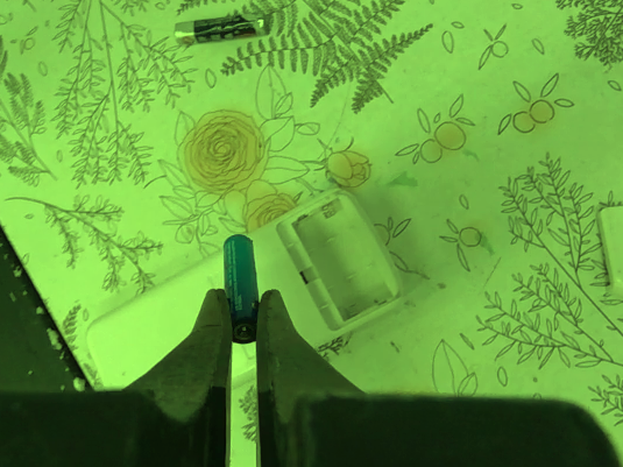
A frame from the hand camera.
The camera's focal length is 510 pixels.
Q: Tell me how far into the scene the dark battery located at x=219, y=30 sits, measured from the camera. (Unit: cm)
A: 22.6
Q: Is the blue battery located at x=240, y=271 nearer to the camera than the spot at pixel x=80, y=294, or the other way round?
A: blue battery located at x=240, y=271
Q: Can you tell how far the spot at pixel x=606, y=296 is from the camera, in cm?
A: 21.0
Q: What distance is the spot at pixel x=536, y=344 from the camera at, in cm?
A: 21.1
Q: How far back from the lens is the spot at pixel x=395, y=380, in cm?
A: 21.4
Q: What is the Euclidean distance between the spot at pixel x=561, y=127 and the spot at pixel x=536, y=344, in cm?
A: 8.8
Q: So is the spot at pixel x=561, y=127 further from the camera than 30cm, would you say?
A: no
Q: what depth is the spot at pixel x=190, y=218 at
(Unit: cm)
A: 22.7
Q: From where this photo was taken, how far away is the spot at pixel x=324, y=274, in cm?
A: 21.6
